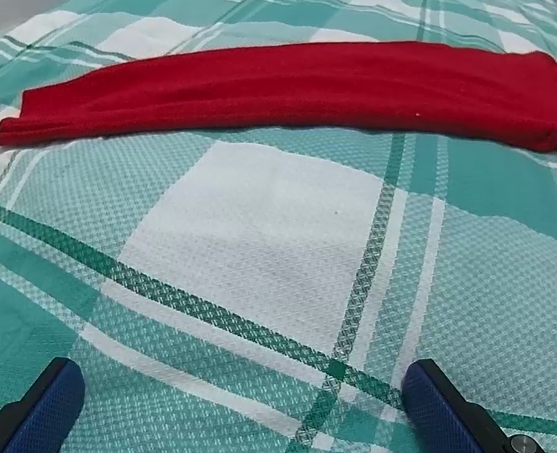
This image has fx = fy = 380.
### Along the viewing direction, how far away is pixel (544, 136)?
7.1 inches

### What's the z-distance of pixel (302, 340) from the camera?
3.7 inches

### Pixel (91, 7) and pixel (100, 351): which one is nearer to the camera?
pixel (100, 351)

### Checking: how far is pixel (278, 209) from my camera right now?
5.1 inches

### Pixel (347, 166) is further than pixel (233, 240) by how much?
1.2 inches

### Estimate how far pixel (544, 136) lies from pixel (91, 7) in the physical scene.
17.6 inches

